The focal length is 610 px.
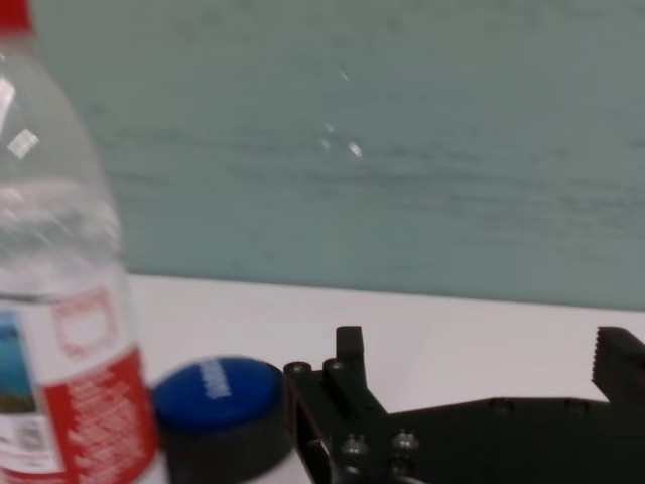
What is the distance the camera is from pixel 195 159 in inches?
21.88

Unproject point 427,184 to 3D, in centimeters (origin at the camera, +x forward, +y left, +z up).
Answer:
(49.2, -7.8, 5.4)

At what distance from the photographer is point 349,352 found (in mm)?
157

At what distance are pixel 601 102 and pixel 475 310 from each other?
0.177 metres

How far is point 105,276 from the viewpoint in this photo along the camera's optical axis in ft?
0.753

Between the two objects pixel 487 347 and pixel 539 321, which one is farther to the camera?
pixel 539 321

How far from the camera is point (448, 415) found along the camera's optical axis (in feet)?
0.384

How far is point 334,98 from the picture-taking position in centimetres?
49.5

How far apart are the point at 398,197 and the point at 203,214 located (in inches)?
7.43

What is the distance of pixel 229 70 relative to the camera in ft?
1.696

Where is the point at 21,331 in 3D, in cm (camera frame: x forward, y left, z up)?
(21.2, 10.7, -2.8)

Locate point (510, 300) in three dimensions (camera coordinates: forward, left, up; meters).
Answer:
(0.500, -0.146, -0.041)

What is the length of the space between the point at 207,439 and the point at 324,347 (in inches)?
6.20

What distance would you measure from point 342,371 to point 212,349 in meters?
0.319

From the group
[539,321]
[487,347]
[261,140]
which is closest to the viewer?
[487,347]

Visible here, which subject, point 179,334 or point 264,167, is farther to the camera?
point 264,167

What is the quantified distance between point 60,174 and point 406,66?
1.033 ft

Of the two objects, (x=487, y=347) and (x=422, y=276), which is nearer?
(x=487, y=347)

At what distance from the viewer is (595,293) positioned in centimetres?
47.7

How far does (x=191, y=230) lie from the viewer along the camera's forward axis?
22.88 inches

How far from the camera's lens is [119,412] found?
239mm

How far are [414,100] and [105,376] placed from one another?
0.330m

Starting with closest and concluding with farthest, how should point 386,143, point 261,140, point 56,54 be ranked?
point 386,143 < point 261,140 < point 56,54
